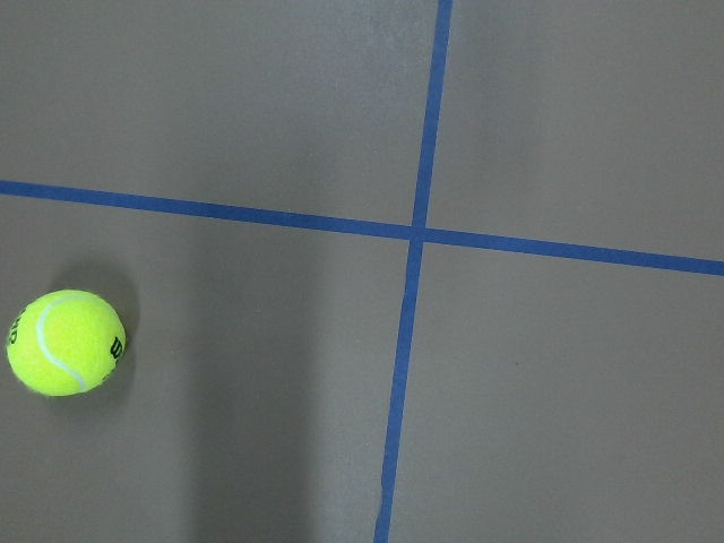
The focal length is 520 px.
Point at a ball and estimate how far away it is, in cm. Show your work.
Location: (65, 342)
Edges: (66, 290), (66, 395)
Apparent size = 395 - 290 = 105 px
Actual size ≈ 6.6 cm
Depth = focal length * actual size / apparent size = 520 * 6.6 / 105 = 32.7 cm
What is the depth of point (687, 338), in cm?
37.3
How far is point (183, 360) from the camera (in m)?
0.378
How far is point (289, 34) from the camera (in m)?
0.375
